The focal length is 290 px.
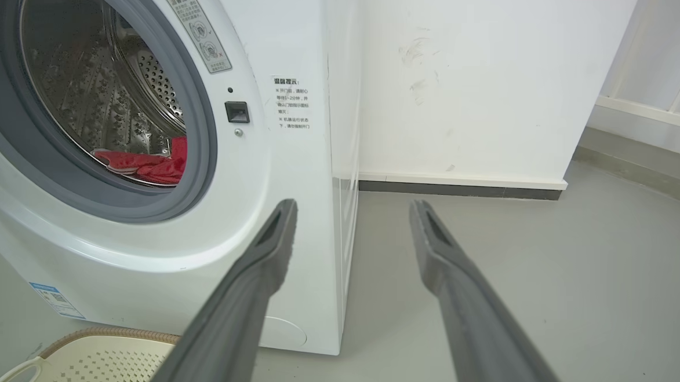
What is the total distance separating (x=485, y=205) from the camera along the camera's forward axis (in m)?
0.933

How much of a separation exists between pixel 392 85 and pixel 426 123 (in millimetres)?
156

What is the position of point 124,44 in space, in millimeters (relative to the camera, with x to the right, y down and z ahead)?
(-498, -340, 653)

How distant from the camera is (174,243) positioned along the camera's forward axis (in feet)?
1.413

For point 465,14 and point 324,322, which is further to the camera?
point 465,14

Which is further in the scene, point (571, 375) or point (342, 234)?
point (571, 375)

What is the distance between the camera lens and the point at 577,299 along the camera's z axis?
628 mm

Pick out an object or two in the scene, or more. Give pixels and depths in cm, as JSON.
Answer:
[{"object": "white wall", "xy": [472, 72], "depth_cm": 76.0}]

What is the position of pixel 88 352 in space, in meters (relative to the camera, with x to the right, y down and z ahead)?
(-0.411, 0.264, 0.454)

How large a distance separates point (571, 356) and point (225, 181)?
0.707m

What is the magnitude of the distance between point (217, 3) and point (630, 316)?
0.934m

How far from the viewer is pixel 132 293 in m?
0.492

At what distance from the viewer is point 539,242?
0.781 meters

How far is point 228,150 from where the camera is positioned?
326 millimetres

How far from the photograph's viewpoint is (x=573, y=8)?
63.5cm

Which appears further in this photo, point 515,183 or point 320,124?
point 515,183

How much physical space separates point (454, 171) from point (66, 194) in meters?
0.936

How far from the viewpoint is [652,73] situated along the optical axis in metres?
0.979
